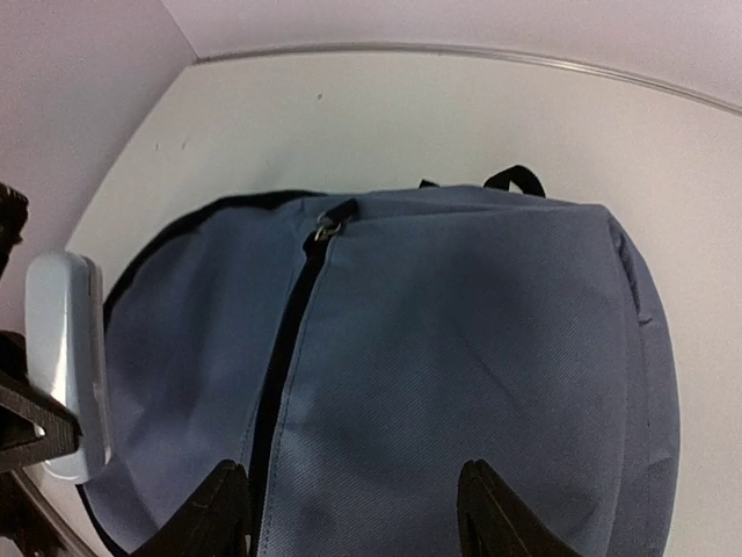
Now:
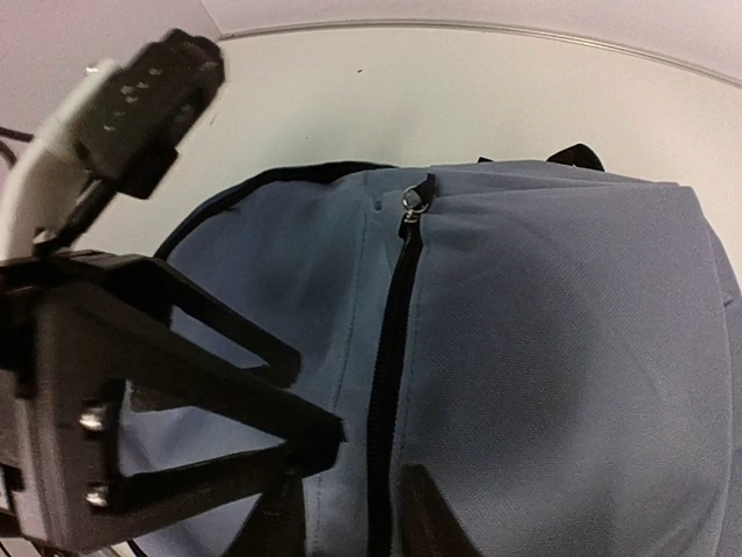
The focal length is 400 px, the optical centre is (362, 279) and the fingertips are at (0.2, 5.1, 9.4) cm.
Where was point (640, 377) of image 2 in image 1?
[502, 393]
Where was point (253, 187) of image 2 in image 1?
[210, 212]
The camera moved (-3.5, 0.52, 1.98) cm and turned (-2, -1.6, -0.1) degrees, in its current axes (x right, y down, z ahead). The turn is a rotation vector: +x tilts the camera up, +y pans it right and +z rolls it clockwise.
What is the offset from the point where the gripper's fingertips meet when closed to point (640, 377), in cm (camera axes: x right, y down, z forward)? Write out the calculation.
Same point in image 1: (502, 393)
Lens distortion: too large to triangulate
Depth: about 12.4 cm
Right of the camera: about 10.6 cm
Down from the camera: about 3.8 cm
From the fingertips = (right, down, depth) - fingertips = (10.6, 3.8, 12.4) - (0.2, 5.1, 9.4) = (10.4, -1.3, 3.0) cm
Between the fingers? no
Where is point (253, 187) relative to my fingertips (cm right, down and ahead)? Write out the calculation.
Same point in image 1: (210, 212)
Lens distortion: too large to triangulate
Depth: about 27.4 cm
Right of the camera: about -7.8 cm
Down from the camera: about -6.6 cm
From the fingertips = (right, down, depth) - fingertips = (-7.8, -6.6, 27.4) - (0.2, 5.1, 9.4) = (-8.0, -11.7, 18.0) cm
Between the fingers? no
